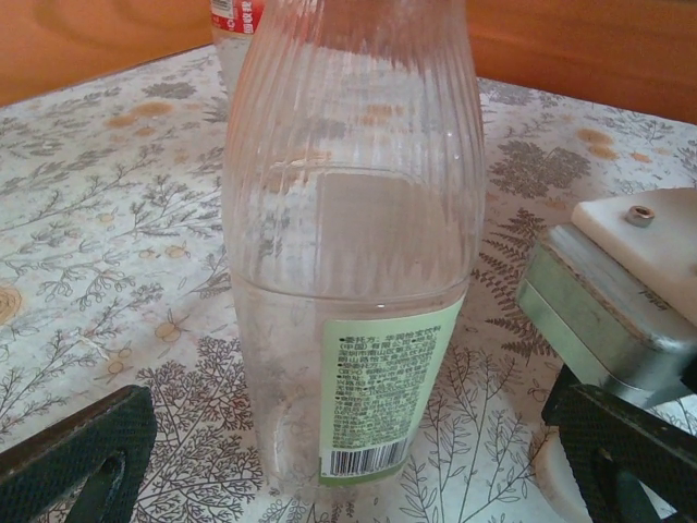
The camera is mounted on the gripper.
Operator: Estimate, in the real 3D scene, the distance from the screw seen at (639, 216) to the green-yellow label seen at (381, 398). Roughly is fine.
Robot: About 3 inches.
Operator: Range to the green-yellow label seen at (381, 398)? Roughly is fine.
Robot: About 4 inches.
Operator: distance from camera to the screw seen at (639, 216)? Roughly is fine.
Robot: About 4 inches.
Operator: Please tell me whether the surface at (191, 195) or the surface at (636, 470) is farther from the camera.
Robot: The surface at (191, 195).
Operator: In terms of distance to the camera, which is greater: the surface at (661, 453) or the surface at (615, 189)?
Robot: The surface at (615, 189).
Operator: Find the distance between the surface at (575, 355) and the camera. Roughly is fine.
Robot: About 4 inches.
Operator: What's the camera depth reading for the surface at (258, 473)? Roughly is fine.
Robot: About 7 inches.
